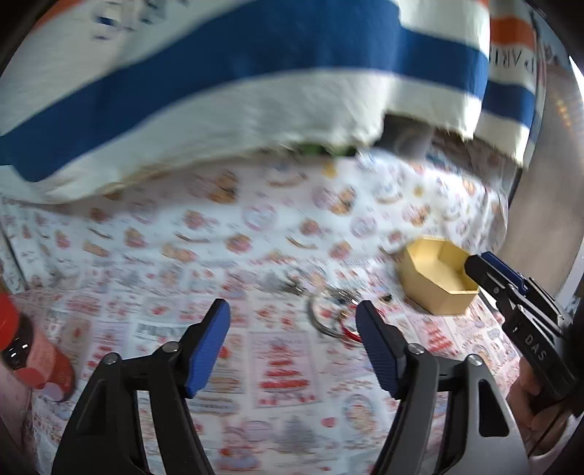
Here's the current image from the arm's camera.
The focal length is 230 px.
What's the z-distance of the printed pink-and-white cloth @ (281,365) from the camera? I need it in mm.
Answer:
168 mm
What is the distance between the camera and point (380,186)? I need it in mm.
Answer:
243 mm
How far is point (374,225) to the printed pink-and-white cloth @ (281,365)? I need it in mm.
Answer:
202 mm
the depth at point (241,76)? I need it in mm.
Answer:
99 mm
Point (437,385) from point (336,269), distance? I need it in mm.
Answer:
231 mm
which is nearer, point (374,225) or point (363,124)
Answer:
Point (363,124)
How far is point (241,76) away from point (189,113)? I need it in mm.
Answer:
39 mm
